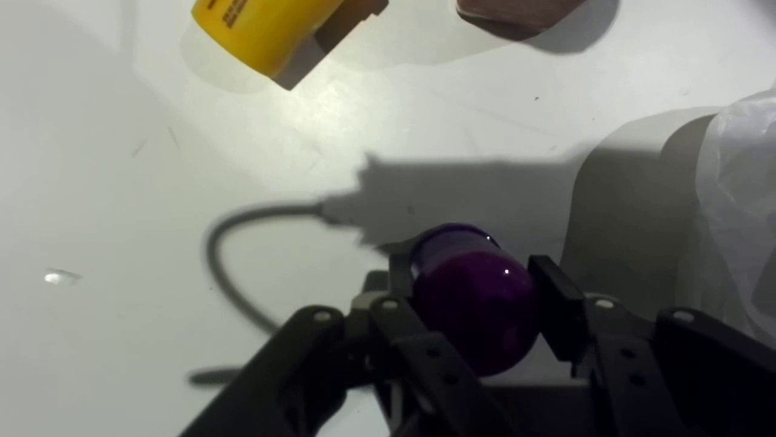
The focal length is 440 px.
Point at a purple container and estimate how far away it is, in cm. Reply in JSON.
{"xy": [476, 312], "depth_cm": 14.4}
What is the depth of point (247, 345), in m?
0.22
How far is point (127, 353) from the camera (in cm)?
21.6
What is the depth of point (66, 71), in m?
0.20
